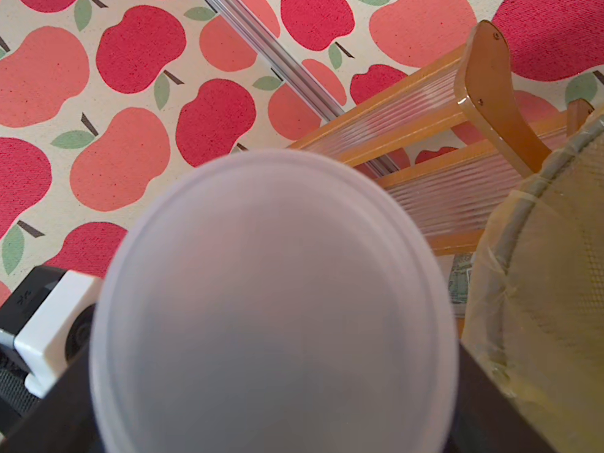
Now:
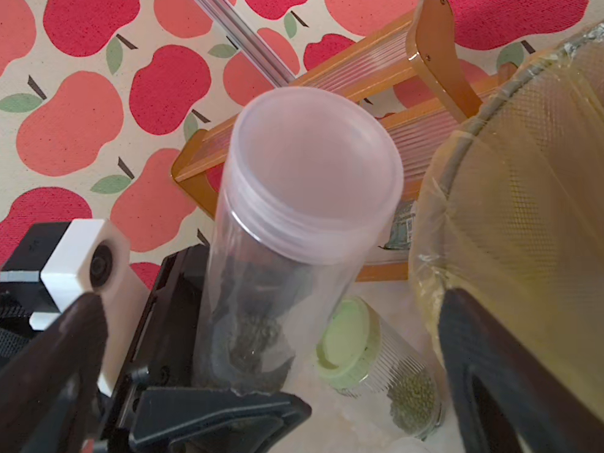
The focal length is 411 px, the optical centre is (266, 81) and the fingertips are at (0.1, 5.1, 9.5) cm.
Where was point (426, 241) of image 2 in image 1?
[481, 327]
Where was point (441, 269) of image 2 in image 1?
[500, 365]
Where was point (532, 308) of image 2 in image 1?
out of view
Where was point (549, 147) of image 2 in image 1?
out of view
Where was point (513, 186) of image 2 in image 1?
[588, 256]
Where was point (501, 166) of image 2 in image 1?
[572, 233]
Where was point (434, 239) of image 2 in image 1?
[490, 324]
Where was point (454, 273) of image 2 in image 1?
[515, 372]
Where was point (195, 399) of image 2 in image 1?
out of view
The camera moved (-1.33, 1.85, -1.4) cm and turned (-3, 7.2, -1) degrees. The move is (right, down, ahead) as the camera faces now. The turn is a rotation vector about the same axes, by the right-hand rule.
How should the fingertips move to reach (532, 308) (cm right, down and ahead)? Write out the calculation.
Match in image 1: out of view, so can't triangulate
Depth ≈ 24.1 cm
Right of the camera ≈ 15.5 cm
Down from the camera ≈ 12.4 cm
Offset = (right, down, depth) - fingertips = (15.5, 12.4, 24.1) - (0.1, 5.1, 9.5) = (15.4, 7.3, 14.6) cm
If I closed now, would that point be between the fingertips? no
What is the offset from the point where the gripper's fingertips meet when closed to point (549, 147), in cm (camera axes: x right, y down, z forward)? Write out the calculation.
Match in image 1: out of view, so can't triangulate
Depth ≈ 28.1 cm
Right of the camera ≈ 19.3 cm
Down from the camera ≈ 4.2 cm
Offset = (right, down, depth) - fingertips = (19.3, 4.2, 28.1) - (0.1, 5.1, 9.5) = (19.2, -0.9, 18.6) cm
If I closed now, would that point be between the fingertips? no
